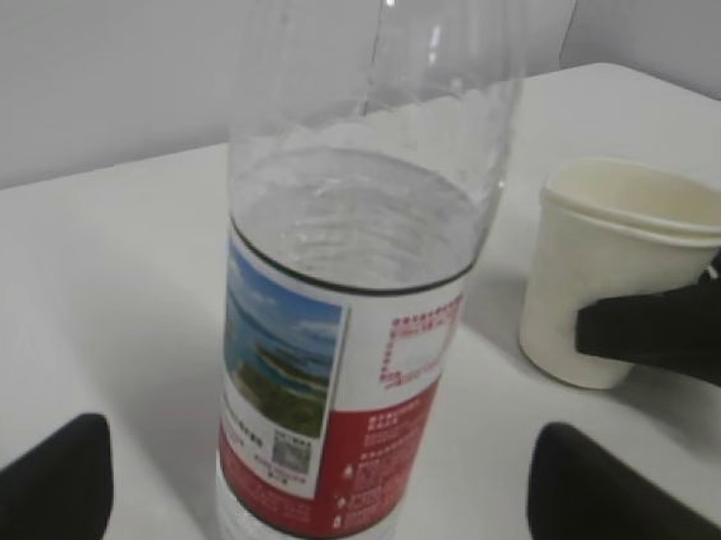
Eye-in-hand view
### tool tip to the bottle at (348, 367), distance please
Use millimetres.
20 millimetres

